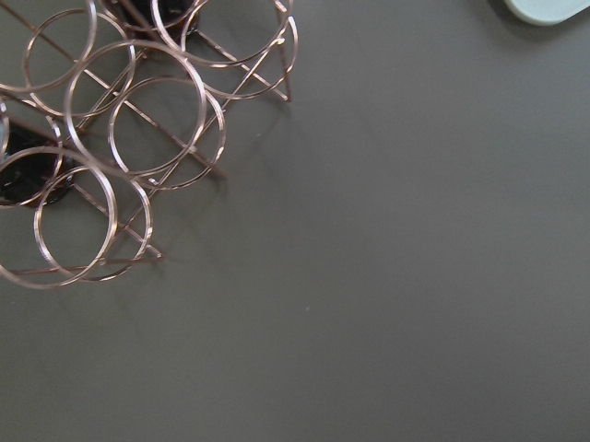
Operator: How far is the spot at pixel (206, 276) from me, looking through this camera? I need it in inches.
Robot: 15 in.
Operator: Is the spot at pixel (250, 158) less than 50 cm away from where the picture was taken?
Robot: Yes.
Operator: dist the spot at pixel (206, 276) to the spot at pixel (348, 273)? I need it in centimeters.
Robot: 12 cm.
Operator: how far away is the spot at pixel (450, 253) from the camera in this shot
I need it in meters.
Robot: 0.37 m.
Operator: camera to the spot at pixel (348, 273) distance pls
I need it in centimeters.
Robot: 37 cm.
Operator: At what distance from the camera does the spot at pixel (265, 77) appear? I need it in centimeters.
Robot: 38 cm.
